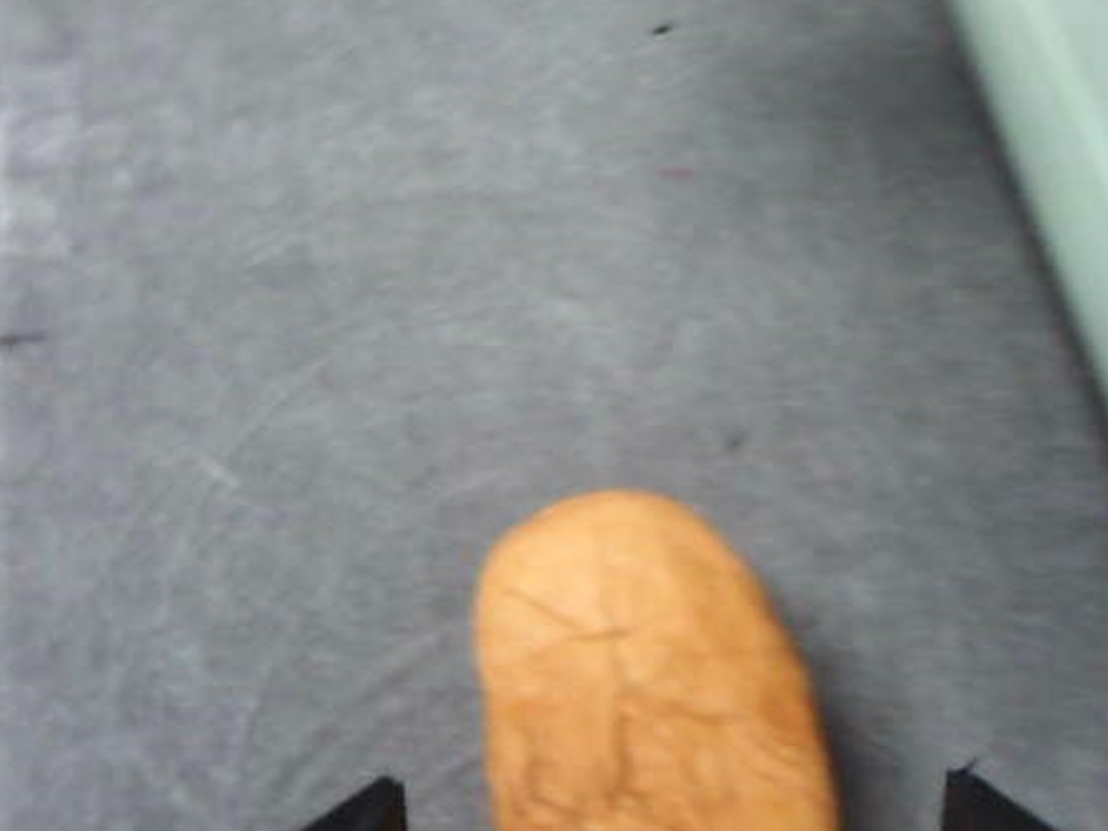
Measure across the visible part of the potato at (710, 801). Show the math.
Real span ≈ 4.7 cm
Edge pixels: (494, 820), (835, 791)
Span in pixels = √((835 − 494)² + (820 − 791)²) = 342 px
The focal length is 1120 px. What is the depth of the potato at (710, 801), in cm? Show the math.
Depth = focal length × real span ÷ span in pixels = 1120 × 4.7 ÷ 342 = 15.4 cm
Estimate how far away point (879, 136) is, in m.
0.252
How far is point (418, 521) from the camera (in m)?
0.211
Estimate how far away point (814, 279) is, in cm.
23.7
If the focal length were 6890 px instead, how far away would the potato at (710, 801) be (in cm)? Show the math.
Depth = focal length × real span ÷ span in pixels = 6890 × 4.7 ÷ 342 = 94.7 cm
